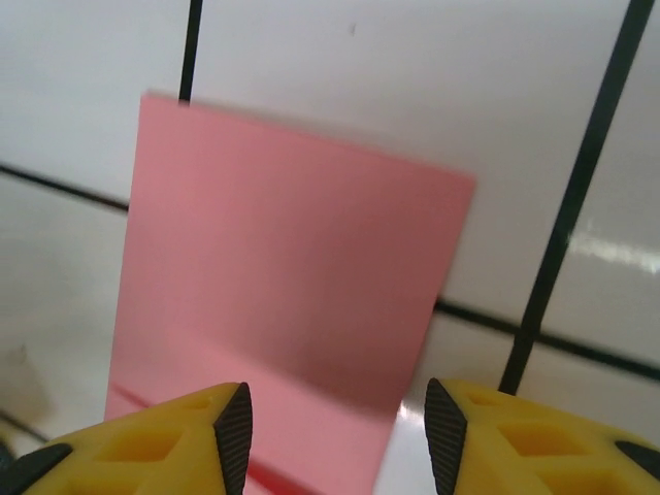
Input: Estimate how far from the lens the surface at (161, 378) is. Report lengths in centimetres. Just the number.
Output: 13.1
Input: how far away is the surface at (127, 403) from the camera in this shot
Report lengths in centimetres. Just the number.
Output: 13.9
Input: What depth would a depth sensor at the camera report for the surface at (644, 54)? Report lengths in centimetres. Just the number.
Output: 7.5
Input: What's the z-distance of the surface at (67, 103) from the camera? Report lengths in centimetres. Just the number.
Output: 12.8
Input: Which one is closer up, the surface at (482, 297) or the surface at (118, 188)?
Output: surface at (482, 297)
Input: How far is the surface at (278, 162) from where the picture was taken? Report lengths in centimetres. Just the number.
Output: 10.5
Input: Find the distance between the surface at (127, 403) and the surface at (161, 378). Report lengths in centimetres. Just the number.
Output: 2.0
Input: Based on this photo, what's the distance between the surface at (278, 162) and the surface at (482, 297)? Report lengths in centimetres. Just the number.
Output: 6.0
